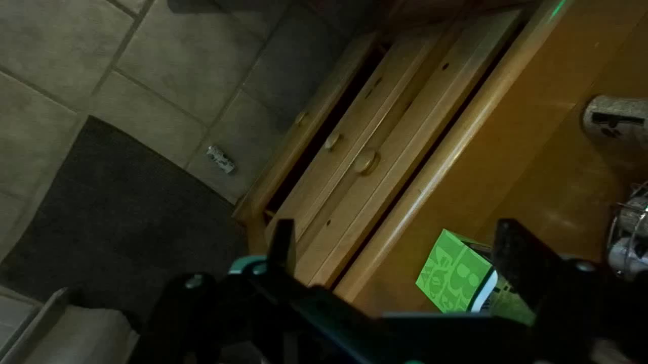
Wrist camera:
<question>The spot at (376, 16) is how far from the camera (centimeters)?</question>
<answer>102 cm</answer>
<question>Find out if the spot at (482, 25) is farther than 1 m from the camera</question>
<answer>no</answer>
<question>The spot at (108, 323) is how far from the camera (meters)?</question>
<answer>1.20 m</answer>
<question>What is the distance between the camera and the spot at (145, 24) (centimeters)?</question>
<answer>107 cm</answer>
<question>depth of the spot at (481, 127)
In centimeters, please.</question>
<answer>38 cm</answer>
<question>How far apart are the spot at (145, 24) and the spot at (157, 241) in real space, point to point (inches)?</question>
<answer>27 in</answer>
